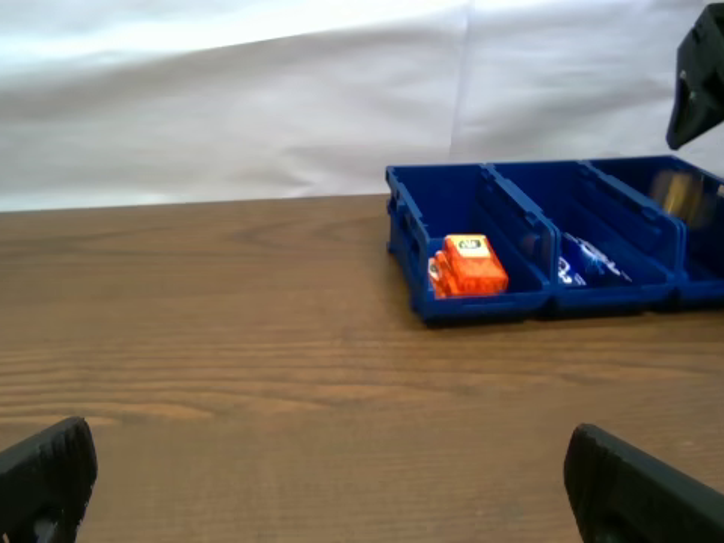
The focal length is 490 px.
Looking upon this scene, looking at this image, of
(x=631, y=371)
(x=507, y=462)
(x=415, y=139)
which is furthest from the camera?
(x=415, y=139)

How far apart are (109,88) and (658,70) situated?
2.025ft

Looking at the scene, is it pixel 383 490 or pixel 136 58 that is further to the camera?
pixel 136 58

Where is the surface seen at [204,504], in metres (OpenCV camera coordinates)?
(-0.086, 0.127, 0.257)

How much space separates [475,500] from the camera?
0.888 ft

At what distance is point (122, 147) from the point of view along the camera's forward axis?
53.2 centimetres

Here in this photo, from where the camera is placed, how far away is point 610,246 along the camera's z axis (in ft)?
1.47

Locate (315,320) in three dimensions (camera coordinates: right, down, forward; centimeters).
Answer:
(-3.9, 4.0, 40.0)

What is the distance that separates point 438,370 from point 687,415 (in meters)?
0.16

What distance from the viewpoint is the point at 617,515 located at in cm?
7.8

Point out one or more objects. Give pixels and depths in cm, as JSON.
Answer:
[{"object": "white backdrop", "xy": [150, 91], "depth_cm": 50.8}, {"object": "tray", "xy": [602, 248], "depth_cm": 45.8}]

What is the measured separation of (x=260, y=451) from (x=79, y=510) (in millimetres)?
206

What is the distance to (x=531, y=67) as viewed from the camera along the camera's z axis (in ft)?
1.85

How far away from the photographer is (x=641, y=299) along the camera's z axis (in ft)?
1.31

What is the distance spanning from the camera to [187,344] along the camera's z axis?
14.45 inches

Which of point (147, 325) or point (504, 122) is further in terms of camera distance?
point (504, 122)

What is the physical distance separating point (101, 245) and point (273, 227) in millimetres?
182

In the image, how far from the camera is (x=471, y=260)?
39.8cm
